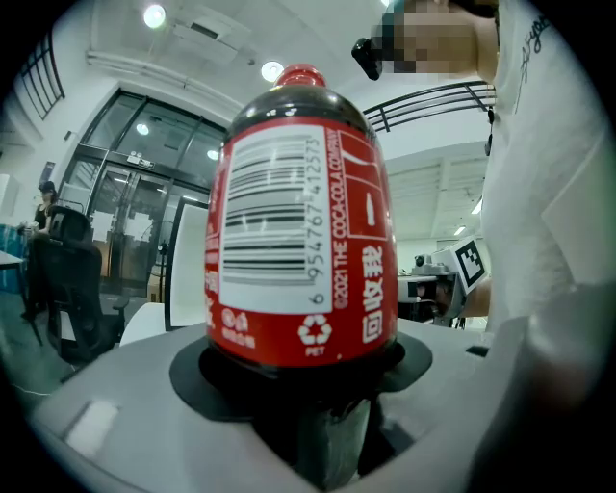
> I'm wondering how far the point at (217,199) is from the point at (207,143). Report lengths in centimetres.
About 413.8 centimetres apart.
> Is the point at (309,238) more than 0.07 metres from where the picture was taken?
no
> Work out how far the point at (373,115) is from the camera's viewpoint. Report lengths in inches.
I'd estimate 56.7 inches.
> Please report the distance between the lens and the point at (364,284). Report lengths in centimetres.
The point at (364,284) sits about 5.2 centimetres away.
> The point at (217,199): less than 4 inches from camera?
yes
